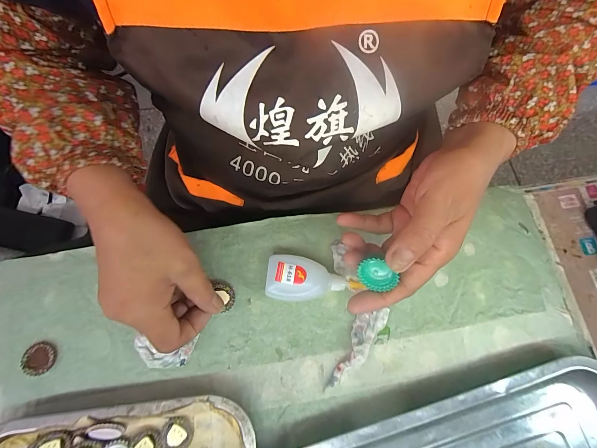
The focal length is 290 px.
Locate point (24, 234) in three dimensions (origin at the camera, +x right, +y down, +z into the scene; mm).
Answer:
(-535, 21, 564)

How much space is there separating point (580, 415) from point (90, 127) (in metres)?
0.515

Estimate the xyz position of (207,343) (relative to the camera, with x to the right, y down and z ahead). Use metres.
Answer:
(-0.091, 0.119, 0.288)

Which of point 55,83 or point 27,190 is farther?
point 27,190

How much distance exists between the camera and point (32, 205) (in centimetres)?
58.2

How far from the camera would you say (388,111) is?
0.733ft

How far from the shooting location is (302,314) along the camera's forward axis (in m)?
0.298

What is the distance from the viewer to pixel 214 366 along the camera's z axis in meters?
0.282

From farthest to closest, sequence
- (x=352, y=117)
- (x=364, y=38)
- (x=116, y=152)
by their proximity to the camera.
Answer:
(x=116, y=152) → (x=352, y=117) → (x=364, y=38)

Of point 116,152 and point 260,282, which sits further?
point 260,282

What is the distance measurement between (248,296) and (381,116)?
211 mm

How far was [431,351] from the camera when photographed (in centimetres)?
29.2

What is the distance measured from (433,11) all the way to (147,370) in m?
0.376

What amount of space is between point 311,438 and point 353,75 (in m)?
0.313

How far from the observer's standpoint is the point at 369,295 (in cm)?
23.9

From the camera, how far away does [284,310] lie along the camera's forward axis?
0.299 meters

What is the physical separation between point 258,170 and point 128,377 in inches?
9.40

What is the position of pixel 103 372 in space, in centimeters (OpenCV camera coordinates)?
(-18.7, 14.3, 27.8)

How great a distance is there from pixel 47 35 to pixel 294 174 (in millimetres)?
238

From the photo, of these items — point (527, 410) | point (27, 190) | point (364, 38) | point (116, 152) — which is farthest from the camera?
point (27, 190)

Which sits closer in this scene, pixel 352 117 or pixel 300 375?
pixel 352 117

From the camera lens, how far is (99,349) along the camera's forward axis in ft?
0.931

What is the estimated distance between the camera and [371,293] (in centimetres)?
24.0
